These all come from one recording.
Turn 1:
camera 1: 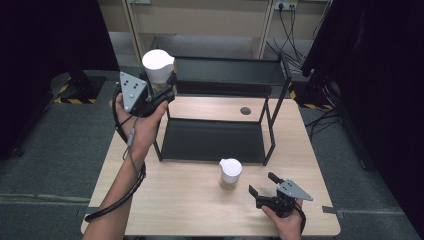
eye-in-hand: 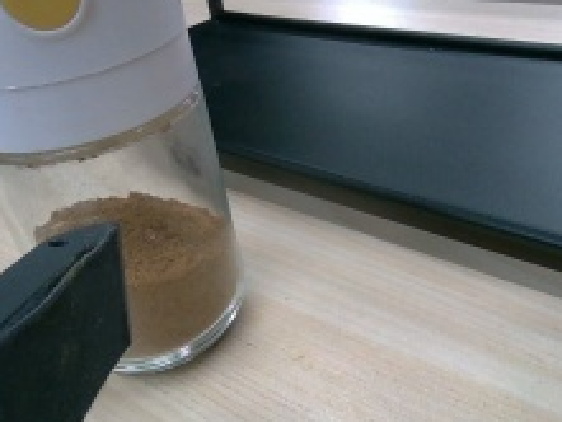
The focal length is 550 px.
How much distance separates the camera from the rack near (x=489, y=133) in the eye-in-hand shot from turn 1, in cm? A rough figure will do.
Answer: 24 cm
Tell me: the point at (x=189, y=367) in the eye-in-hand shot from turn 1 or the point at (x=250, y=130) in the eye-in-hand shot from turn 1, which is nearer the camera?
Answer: the point at (x=189, y=367) in the eye-in-hand shot from turn 1
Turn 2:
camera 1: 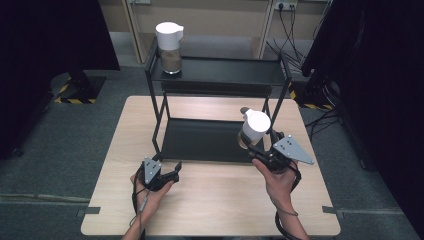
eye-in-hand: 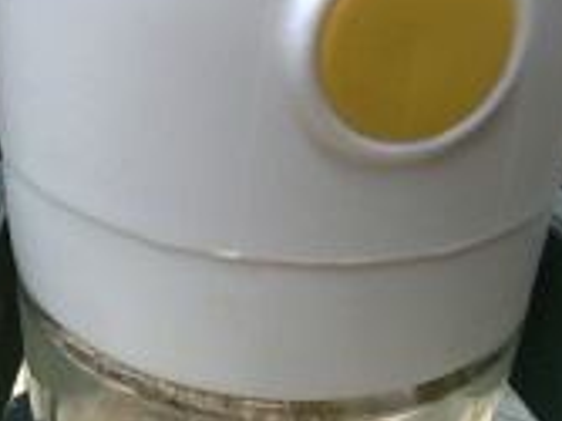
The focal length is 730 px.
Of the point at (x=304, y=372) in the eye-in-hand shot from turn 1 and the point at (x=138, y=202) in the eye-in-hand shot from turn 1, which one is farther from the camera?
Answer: the point at (x=304, y=372) in the eye-in-hand shot from turn 1
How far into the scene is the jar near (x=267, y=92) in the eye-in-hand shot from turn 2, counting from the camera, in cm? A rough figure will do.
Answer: 5 cm
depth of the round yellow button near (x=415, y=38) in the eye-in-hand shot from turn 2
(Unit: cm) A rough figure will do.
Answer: 5 cm
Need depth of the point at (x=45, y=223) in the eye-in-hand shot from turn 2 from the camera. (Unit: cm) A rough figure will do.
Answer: 7 cm
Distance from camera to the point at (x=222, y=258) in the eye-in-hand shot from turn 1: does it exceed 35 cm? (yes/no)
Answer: no
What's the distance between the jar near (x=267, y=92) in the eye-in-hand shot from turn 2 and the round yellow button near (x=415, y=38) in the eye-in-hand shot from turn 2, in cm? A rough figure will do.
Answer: 1 cm
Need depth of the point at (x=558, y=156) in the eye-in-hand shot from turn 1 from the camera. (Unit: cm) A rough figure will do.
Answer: 22 cm
